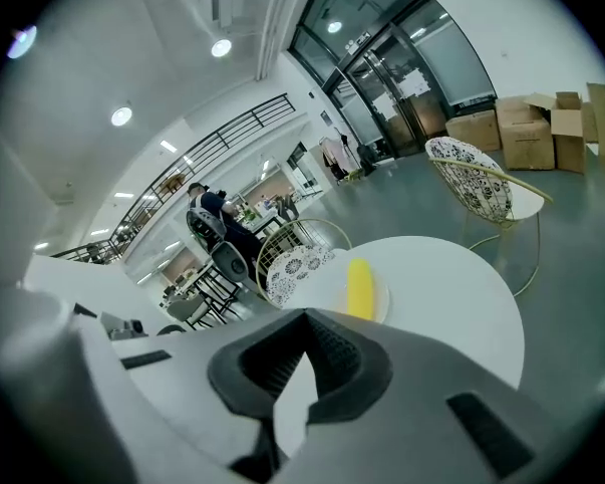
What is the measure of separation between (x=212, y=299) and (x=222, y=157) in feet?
12.03

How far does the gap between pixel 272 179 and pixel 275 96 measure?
9.102ft

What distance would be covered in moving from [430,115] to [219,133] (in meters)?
5.06

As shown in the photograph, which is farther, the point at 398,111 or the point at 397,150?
the point at 397,150

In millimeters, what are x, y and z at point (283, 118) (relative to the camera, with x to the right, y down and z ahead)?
(-610, -3700, 3797)

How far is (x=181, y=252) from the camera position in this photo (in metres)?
4.01

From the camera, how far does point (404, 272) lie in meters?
0.27

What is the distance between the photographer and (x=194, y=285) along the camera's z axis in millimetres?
2118

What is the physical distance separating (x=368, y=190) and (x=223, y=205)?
2.49 metres

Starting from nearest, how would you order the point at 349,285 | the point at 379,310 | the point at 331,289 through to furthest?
the point at 379,310
the point at 349,285
the point at 331,289

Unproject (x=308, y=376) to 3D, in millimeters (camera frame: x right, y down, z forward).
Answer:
(8, 241, 223)

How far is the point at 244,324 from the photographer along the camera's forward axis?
7.9 cm

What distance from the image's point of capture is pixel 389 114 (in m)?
2.33

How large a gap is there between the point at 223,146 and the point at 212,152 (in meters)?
0.37

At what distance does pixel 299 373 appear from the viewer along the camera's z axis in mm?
236

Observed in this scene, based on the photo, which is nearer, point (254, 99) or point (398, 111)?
point (398, 111)

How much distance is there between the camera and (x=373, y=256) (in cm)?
36.1

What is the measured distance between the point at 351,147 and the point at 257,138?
2.63 m

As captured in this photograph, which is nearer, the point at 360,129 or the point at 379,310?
the point at 379,310

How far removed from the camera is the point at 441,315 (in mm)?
168

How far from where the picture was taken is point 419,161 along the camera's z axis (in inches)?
84.84

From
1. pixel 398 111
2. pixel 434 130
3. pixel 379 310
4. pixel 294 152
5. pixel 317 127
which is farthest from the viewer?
pixel 294 152

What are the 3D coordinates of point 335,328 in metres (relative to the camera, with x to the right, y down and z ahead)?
(0.018, 0.049, 0.078)
